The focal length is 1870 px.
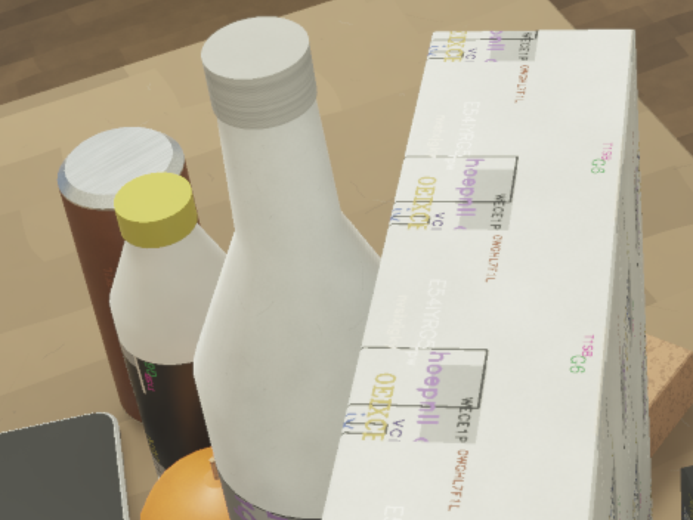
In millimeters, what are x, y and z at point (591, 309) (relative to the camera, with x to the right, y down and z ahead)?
(54, 11, 416)

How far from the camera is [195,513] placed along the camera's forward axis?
2.317 ft

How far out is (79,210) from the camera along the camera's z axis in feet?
2.478

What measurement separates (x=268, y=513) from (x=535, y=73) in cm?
17.9

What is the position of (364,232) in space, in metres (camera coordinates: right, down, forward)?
(0.009, -0.013, 0.921)

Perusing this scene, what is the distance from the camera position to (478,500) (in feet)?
1.238

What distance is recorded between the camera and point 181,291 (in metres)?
0.714

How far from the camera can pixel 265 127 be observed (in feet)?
1.682

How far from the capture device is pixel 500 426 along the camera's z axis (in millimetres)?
392

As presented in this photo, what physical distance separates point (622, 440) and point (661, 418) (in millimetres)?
325

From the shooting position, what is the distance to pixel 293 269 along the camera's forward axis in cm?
54.3

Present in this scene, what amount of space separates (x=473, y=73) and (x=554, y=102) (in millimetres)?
26

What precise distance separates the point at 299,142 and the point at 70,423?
348 mm

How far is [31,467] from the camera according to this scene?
81.6cm

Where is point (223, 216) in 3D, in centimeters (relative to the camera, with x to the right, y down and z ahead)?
(-6.2, -2.2, 94.5)

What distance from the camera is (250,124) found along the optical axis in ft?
1.681
